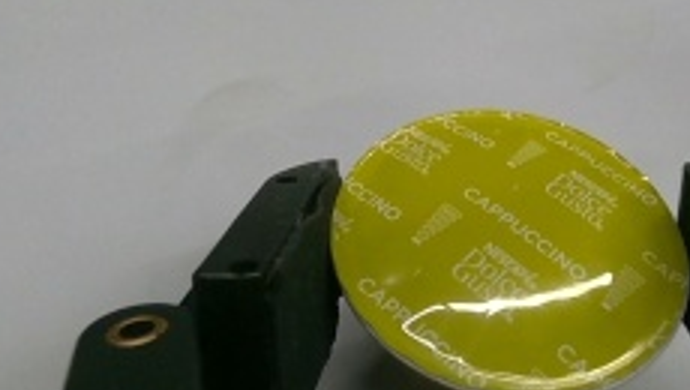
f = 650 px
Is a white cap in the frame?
no
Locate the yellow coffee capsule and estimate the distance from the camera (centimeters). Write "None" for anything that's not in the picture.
(508, 250), 9.0 cm
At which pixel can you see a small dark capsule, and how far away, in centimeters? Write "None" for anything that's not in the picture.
None
